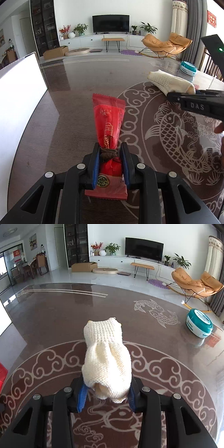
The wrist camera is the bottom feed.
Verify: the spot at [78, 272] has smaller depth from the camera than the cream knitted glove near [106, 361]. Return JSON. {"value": false}
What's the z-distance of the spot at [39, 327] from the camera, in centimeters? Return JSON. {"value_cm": 18.1}
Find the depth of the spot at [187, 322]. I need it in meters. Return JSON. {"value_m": 0.196}
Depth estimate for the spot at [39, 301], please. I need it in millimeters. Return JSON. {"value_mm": 261}
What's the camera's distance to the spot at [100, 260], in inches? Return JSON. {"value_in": 88.0}
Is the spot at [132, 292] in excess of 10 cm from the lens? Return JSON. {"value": true}
